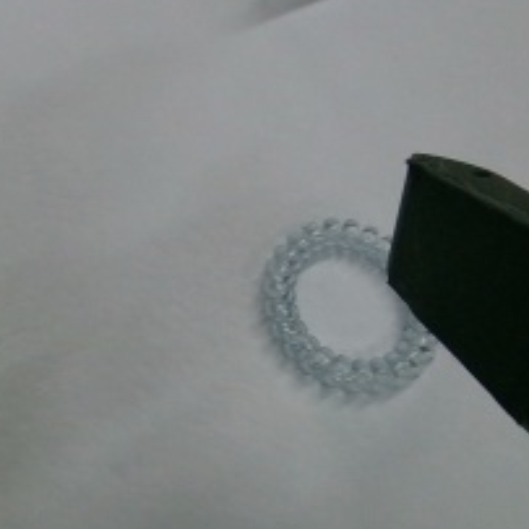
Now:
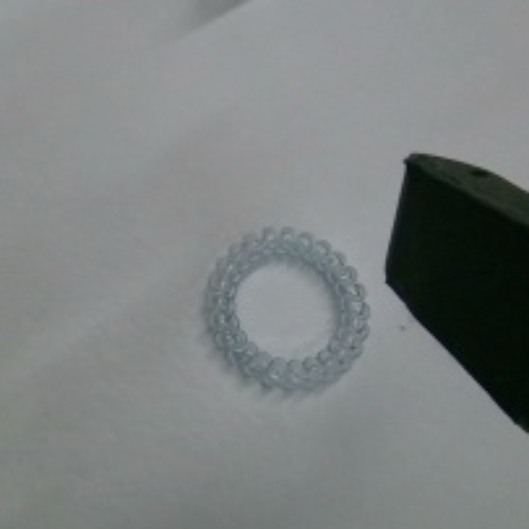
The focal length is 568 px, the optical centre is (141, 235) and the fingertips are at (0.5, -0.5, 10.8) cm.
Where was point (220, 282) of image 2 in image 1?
[279, 268]
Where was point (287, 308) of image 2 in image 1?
[350, 306]
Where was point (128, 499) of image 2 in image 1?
[165, 502]
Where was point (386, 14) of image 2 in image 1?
[446, 31]
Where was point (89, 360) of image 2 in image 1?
[130, 341]
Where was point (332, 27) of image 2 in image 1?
[392, 37]
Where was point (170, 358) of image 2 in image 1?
[220, 347]
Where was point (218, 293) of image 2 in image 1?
[277, 279]
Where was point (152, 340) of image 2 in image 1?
[201, 324]
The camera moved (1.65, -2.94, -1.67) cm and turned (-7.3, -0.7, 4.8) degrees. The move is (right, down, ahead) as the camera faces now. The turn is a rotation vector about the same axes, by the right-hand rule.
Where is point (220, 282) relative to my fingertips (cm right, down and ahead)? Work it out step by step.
Match in image 1: (279, 268)
Lens distortion: small
Corrected for the turn = (279, 268) rotated by (7.3, 0.7, -4.8) degrees = (286, 184)
Parallax in y = 184 − 282 = -98 px
Pixels from centre = 184 − 235 = -51 px
Depth = (focal length × move down − pixels from centre × move ahead) ÷ parallax = (568 × (-2.94) − (-51) × (-1.67)) ÷ (-98) = (-1669.92 − 85.17) ÷ (-98) = -1755.09 ÷ (-98) = 17.9 cm
Right of the camera = (x − centre x) × depth ÷ focal length = (220 − 141) × 17.9 ÷ 568 = 2.5 cm
Down from the camera = (y − centre y) × depth ÷ focal length = (282 − 235) × 17.9 ÷ 568 = 1.5 cm
From the fingertips = (right, down, depth) − fingertips = (2.5, 1.5, 17.9) − (0.5, -0.5, 10.8) = (2.0, 2.0, 7.1) cm
Is that point where the fingertips would close? no
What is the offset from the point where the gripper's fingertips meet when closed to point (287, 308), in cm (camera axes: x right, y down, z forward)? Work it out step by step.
Match in image 1: (350, 306)
Lens distortion: small
Corrected for the turn = (350, 306) rotated by (7.3, 0.7, -4.8) degrees = (359, 216)
Parallax in y = 216 − 308 = -92 px
Pixels from centre = 216 − 235 = -19 px
Depth = (focal length × move down − pixels from centre × move ahead) ÷ parallax = (568 × (-2.94) − (-19) × (-1.67)) ÷ (-92) = (-1669.92 − 31.73) ÷ (-92) = -1701.65 ÷ (-92) = 18.5 cm
Right of the camera = (x − centre x) × depth ÷ focal length = (287 − 141) × 18.5 ÷ 568 = 4.8 cm
Down from the camera = (y − centre y) × depth ÷ focal length = (308 − 235) × 18.5 ÷ 568 = 2.4 cm
From the fingertips = (right, down, depth) − fingertips = (4.8, 2.4, 18.5) − (0.5, -0.5, 10.8) = (4.3, 2.9, 7.7) cm
Is that point where the fingertips would close? no
